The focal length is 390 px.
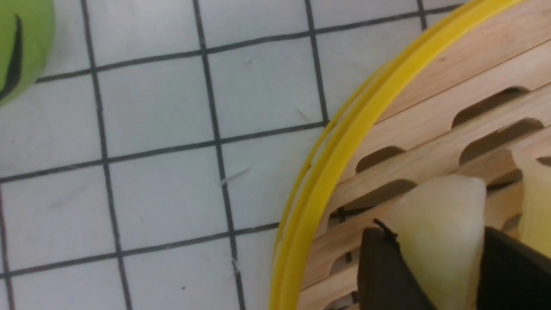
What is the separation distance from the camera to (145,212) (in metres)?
0.164

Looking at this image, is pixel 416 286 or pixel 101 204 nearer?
pixel 416 286

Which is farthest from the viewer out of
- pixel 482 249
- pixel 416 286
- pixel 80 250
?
pixel 80 250

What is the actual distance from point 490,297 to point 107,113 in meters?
0.153

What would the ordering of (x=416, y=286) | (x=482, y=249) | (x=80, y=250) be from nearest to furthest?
(x=416, y=286) → (x=482, y=249) → (x=80, y=250)

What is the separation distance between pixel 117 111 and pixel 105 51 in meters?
0.026

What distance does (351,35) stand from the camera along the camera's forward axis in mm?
168

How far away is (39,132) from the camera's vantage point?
0.165m

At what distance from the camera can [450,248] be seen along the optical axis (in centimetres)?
10.6

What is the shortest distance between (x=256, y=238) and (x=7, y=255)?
4.08 inches

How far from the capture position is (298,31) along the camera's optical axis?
167 mm

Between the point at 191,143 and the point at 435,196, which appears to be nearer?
the point at 435,196

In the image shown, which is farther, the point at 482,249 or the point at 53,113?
the point at 53,113

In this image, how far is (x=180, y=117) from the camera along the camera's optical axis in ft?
0.542

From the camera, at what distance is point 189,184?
0.164 meters

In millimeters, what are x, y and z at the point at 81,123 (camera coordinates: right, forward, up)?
(-83, 165, 16)

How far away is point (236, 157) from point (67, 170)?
7.1 centimetres

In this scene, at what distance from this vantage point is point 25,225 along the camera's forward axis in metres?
0.163

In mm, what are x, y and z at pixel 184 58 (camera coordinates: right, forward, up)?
(-40, 167, 44)

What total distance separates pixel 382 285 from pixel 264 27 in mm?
121

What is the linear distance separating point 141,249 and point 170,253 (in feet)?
0.040

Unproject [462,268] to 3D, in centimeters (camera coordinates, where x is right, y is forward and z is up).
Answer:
(4.9, 10.4, -2.9)

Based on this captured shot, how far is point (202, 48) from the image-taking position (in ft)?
0.547
